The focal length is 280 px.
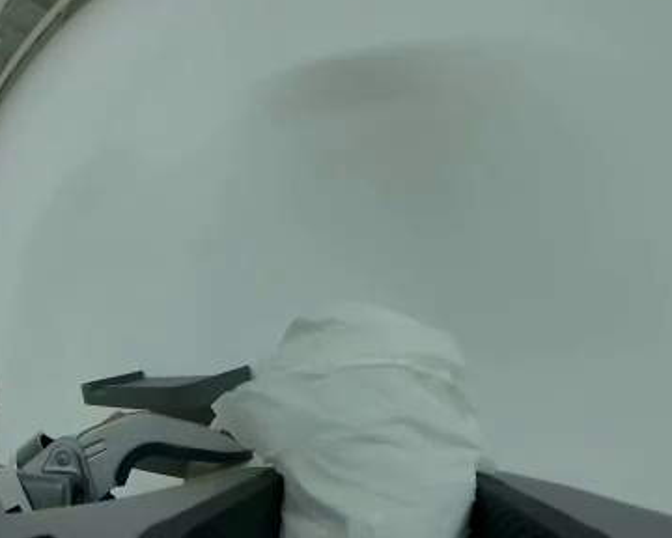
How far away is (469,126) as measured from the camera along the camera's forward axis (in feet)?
0.805

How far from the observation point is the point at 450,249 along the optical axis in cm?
23.4

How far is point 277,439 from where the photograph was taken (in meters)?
0.085

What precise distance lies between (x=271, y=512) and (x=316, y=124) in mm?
314

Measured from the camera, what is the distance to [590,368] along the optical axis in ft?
0.600

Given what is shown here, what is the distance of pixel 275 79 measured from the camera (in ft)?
1.030

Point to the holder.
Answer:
[161, 389]

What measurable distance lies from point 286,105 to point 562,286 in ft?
1.085

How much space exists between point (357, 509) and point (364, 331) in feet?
0.190

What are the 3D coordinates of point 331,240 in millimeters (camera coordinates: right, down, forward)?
(-4, -27, 264)

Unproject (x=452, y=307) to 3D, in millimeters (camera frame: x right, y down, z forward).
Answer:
(99, 31, 226)

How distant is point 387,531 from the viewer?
2.25 inches

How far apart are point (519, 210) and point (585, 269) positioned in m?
0.082

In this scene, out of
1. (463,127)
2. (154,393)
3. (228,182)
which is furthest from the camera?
(228,182)

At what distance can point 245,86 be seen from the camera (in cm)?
32.5

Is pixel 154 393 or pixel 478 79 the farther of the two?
pixel 478 79

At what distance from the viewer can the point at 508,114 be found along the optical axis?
237 mm

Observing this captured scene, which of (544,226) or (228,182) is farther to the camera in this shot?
(228,182)
